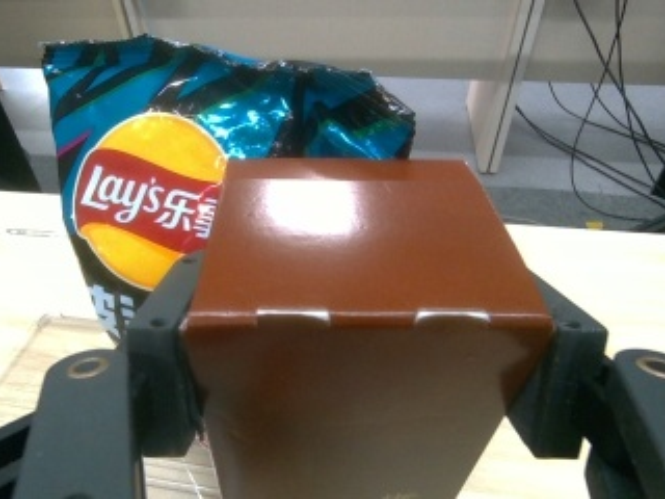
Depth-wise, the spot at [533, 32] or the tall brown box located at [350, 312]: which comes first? tall brown box located at [350, 312]
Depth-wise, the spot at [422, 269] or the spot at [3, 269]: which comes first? spot at [422, 269]
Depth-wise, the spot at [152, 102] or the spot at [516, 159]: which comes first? spot at [152, 102]
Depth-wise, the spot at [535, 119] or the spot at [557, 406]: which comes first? spot at [557, 406]
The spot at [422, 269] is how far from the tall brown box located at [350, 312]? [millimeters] 16
